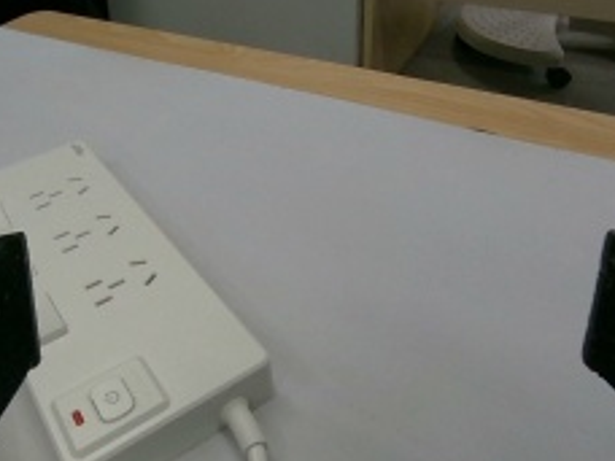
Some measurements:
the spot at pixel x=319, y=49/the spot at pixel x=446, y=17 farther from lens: spot at pixel x=446, y=17
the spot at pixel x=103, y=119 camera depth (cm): 43
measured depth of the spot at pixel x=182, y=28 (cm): 168
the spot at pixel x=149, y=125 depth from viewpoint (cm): 42
